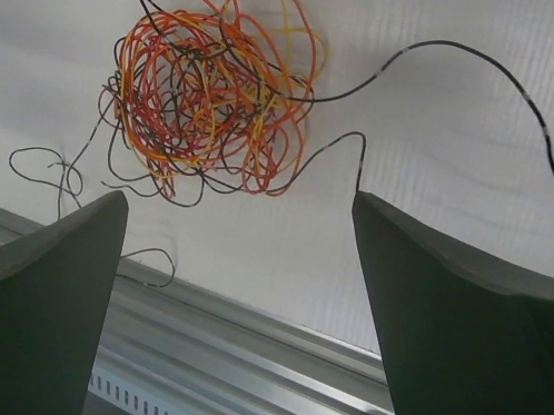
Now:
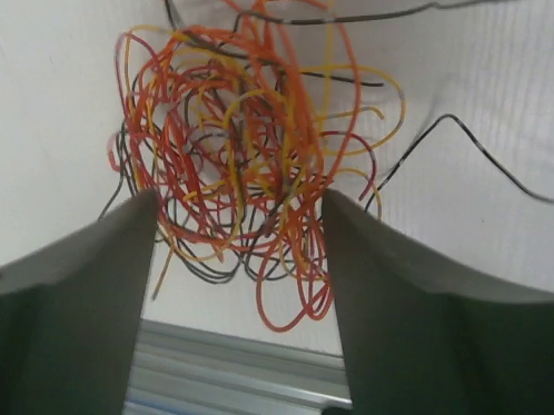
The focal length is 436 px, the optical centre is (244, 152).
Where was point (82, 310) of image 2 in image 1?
on the gripper
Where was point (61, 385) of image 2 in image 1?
on the gripper
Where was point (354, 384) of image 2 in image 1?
on the gripper
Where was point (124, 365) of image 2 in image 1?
on the gripper
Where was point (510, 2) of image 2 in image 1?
out of view
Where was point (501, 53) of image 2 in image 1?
out of view
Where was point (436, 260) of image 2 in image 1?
on the gripper
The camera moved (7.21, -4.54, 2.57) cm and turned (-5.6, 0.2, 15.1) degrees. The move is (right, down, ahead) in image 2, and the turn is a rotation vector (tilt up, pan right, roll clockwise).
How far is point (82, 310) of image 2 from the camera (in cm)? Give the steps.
Same point in image 1: it moves with the camera, so can't triangulate
Depth by eye ≈ 8.2 cm
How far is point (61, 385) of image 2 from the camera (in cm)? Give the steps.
Same point in image 1: it moves with the camera, so can't triangulate
Depth by eye ≈ 7.4 cm
